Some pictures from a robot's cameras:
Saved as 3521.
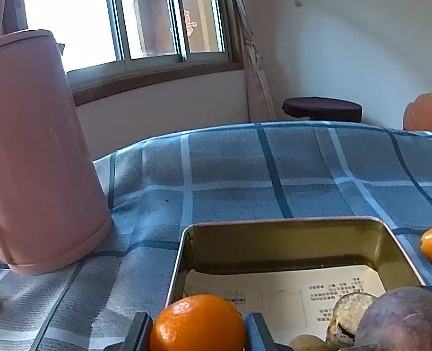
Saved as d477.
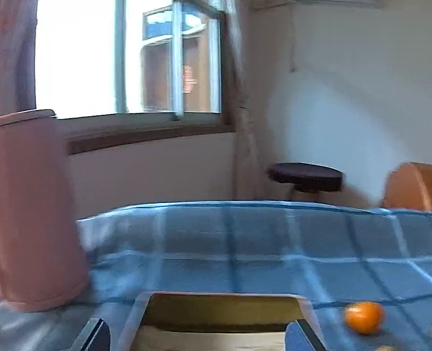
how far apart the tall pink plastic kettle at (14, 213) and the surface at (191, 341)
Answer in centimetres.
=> 22.8cm
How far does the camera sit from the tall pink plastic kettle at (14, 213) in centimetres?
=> 25.3cm
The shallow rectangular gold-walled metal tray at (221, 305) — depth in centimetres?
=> 24.7cm
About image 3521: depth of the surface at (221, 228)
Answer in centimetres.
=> 20.2cm
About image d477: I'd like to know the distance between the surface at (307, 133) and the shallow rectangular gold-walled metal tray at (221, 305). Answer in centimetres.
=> 252.3cm
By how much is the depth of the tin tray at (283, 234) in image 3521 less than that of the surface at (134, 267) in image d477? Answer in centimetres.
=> 15.8cm
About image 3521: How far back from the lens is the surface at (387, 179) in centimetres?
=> 34.3cm
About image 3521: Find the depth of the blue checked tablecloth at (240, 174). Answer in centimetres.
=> 35.0cm
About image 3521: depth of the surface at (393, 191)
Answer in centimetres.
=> 32.0cm
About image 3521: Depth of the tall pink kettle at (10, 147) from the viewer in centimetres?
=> 20.5cm
